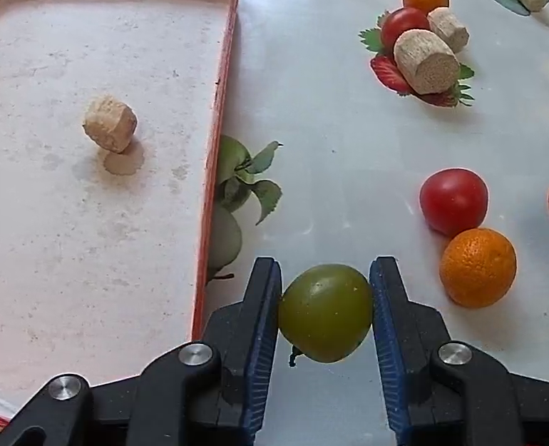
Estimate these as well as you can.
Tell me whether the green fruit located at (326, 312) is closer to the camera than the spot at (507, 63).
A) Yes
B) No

A

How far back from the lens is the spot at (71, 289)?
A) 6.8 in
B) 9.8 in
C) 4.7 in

A

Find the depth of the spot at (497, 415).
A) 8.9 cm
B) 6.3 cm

B

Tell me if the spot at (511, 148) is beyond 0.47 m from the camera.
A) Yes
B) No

B

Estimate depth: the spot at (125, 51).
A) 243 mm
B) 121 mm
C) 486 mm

A

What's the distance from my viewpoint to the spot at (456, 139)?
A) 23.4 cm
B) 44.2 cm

A

